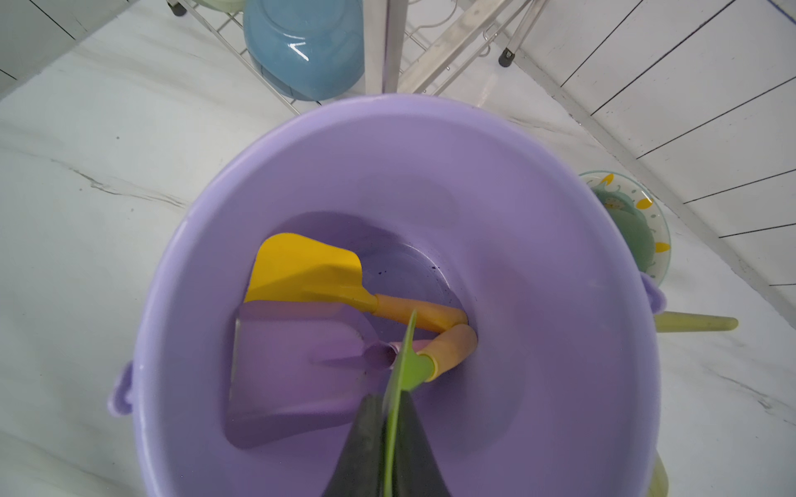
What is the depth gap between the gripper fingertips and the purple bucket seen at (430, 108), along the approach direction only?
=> 59 mm.
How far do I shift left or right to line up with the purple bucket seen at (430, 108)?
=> Best guess: 16 mm to the right.
